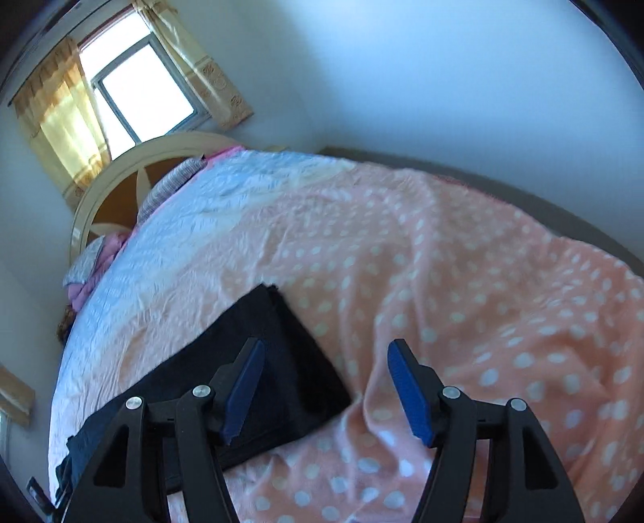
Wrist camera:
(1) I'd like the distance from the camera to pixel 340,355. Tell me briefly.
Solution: 16.5 cm, roughly.
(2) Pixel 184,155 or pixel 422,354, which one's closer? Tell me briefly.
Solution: Pixel 422,354 is closer.
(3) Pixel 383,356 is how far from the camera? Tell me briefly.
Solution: Somewhere near 14.5 cm.
